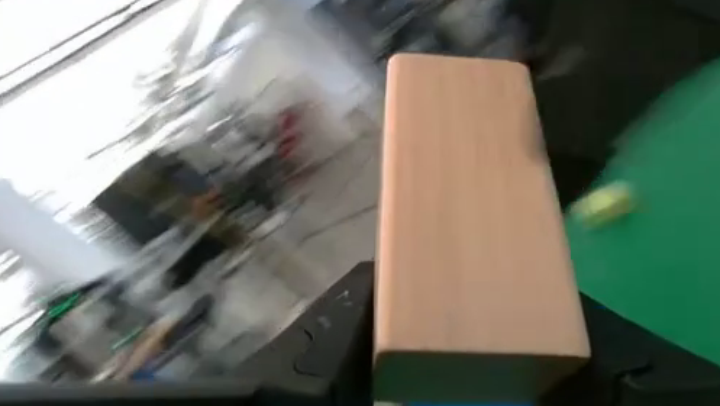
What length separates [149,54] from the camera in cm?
376.2

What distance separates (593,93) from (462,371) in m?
0.069

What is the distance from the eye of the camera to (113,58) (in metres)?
3.644

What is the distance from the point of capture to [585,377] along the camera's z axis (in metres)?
0.063

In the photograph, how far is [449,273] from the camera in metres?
0.080

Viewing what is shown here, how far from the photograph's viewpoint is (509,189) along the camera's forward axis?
0.294 feet

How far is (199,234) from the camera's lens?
9.754 ft

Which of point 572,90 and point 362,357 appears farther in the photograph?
point 572,90

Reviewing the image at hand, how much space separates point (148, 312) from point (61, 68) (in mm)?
1929

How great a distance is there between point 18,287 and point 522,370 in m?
3.758

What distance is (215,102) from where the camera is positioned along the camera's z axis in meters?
3.967

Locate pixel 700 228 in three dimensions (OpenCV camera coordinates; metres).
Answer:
(0.240, 0.018, 0.309)

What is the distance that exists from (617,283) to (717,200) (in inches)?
3.63

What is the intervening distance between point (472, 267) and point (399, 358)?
0.020 metres

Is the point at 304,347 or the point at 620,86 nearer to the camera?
the point at 304,347

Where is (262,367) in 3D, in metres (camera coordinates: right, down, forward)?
(-0.012, 0.021, 0.062)

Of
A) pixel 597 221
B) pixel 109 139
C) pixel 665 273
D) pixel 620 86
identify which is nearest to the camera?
pixel 620 86

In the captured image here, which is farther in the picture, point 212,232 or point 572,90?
point 212,232

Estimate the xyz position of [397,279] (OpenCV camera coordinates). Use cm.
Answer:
(0.7, 1.3, 8.0)

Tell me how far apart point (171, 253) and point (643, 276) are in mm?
2919

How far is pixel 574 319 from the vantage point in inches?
2.75

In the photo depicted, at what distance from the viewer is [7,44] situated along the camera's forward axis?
330.0 centimetres

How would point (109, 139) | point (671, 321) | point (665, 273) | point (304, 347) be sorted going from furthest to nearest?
point (109, 139) > point (665, 273) > point (671, 321) > point (304, 347)
